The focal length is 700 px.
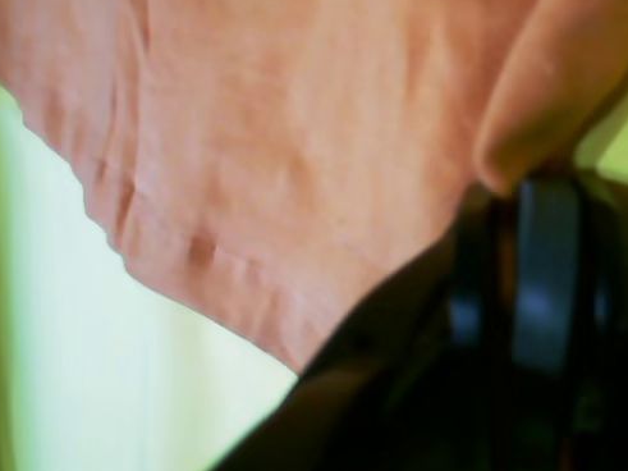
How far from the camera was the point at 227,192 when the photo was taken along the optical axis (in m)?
0.210

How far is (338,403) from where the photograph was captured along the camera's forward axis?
0.251 feet

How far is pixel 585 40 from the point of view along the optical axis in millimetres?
102

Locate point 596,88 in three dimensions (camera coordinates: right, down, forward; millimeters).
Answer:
(43, -23, 102)

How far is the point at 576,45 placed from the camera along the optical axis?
102 millimetres

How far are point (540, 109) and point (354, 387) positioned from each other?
55mm

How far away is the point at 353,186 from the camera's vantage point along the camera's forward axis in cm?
16.9

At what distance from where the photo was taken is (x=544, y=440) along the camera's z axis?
9.0 cm

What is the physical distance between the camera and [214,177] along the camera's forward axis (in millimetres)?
216

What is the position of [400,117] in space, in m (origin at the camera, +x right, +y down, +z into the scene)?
(0.019, -0.026, 0.153)

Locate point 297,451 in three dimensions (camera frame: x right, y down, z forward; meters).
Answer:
(-0.001, 0.021, 0.071)

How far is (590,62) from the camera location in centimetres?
10.2

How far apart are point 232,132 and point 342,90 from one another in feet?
0.159

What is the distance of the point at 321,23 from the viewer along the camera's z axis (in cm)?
17.0
